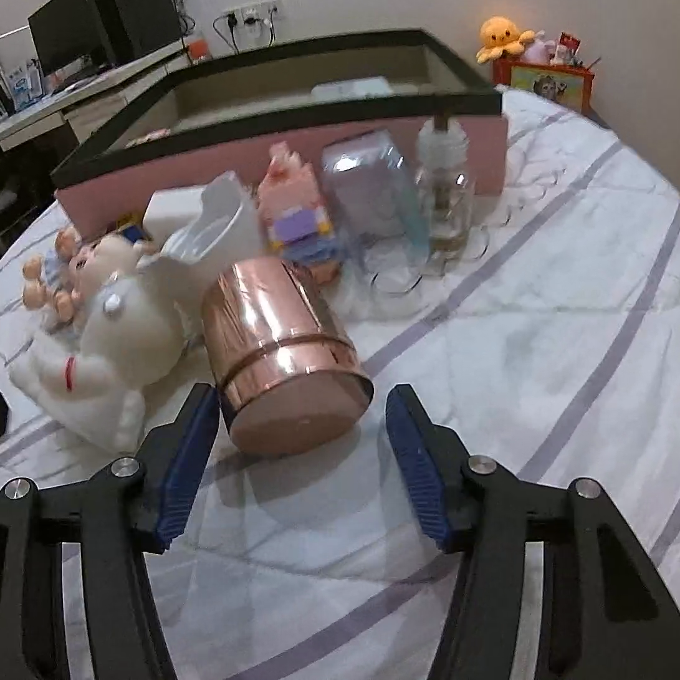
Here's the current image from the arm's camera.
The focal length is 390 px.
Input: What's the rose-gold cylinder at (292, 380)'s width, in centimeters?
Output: Best guess: 3.9 cm.
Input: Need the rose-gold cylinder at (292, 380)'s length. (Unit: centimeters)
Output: It's 6.3 cm long.
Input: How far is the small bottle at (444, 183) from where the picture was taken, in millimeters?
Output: The small bottle at (444, 183) sits about 150 mm away.
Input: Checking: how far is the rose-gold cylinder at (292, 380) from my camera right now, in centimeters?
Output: 9.5 cm or so.
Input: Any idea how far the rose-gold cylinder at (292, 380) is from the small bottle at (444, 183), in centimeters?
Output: They're about 10.8 cm apart.
